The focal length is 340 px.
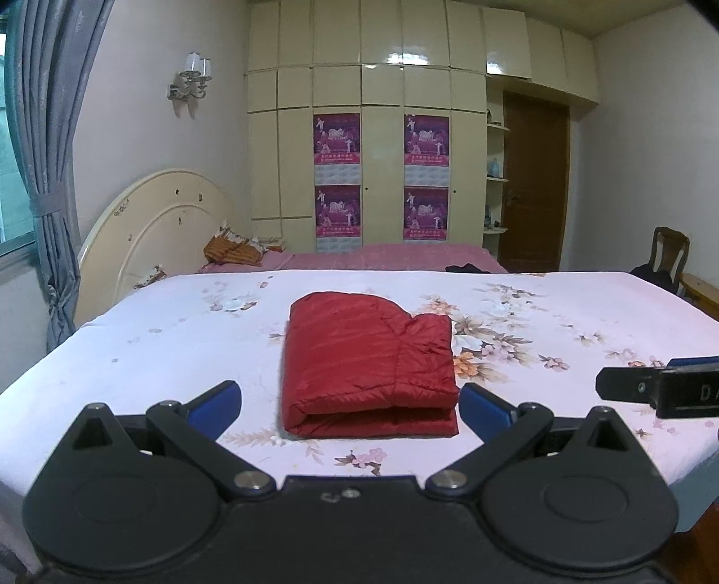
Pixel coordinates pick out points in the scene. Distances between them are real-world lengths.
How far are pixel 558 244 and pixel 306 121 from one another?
2.973 metres

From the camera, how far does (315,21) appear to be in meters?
2.069

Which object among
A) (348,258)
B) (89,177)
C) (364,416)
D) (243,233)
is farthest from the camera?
(243,233)

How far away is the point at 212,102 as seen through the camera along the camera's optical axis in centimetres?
186.4

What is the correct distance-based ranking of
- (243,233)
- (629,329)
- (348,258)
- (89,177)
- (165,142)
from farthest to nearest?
(243,233), (348,258), (165,142), (89,177), (629,329)

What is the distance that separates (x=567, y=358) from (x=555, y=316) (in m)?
0.203

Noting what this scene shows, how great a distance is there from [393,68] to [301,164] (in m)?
1.147

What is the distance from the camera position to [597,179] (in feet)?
8.290

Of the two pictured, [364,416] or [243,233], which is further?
[243,233]

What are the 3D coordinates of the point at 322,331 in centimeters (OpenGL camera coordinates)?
(-4.1, -4.6, -51.2)

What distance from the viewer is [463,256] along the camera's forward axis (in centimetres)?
217.0

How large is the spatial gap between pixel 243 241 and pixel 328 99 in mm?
1380

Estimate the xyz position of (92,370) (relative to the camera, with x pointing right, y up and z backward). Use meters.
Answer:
(-0.484, -0.131, -0.485)

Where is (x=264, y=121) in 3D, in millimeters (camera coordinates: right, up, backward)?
(-719, 1506, -2468)

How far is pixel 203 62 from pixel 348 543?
83.60 inches

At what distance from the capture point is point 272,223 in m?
2.819

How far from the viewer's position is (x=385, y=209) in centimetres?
276.4

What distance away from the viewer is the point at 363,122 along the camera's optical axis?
2474 millimetres

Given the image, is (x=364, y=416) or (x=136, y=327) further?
(x=136, y=327)

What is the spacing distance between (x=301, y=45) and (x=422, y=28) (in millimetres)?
1021

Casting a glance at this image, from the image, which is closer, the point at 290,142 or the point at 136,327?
the point at 136,327

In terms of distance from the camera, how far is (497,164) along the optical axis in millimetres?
2888

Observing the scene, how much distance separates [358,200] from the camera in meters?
2.743
